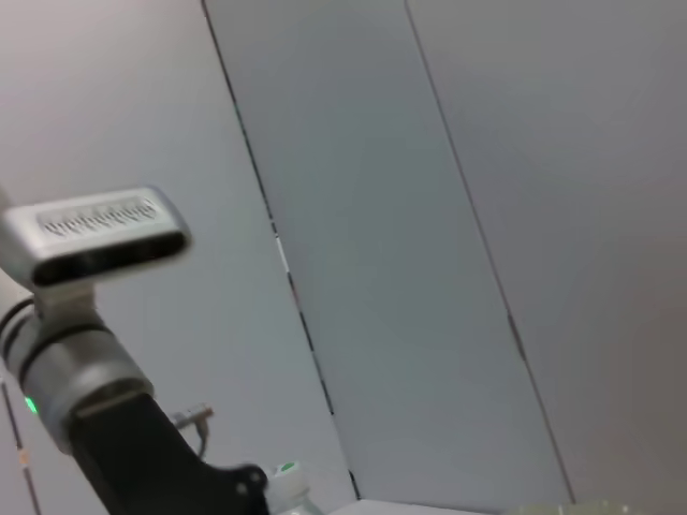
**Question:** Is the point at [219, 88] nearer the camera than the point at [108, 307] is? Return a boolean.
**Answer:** false

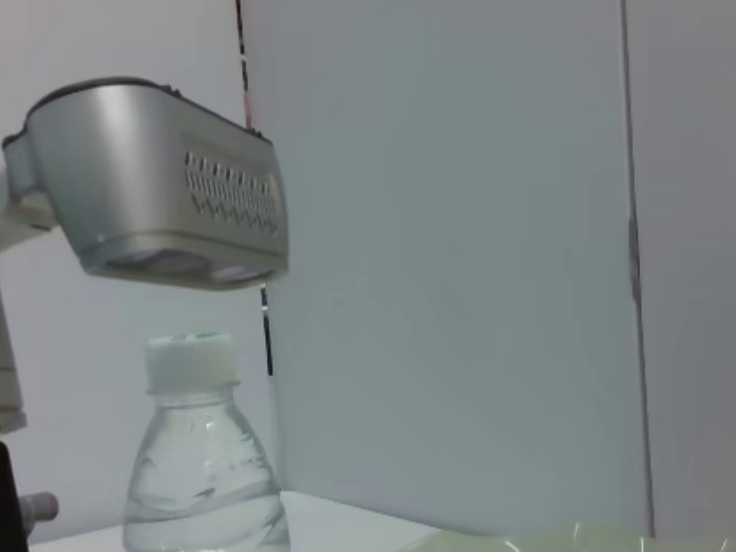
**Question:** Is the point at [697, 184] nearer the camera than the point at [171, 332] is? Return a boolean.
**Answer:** true

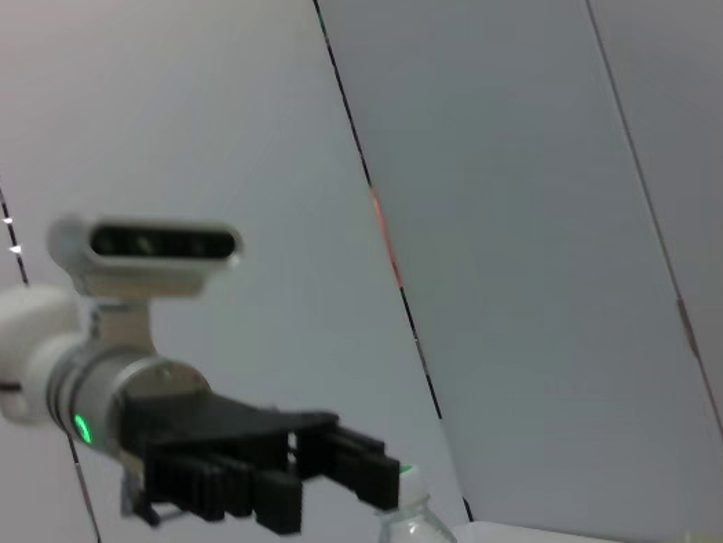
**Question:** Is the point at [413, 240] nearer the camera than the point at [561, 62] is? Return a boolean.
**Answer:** false

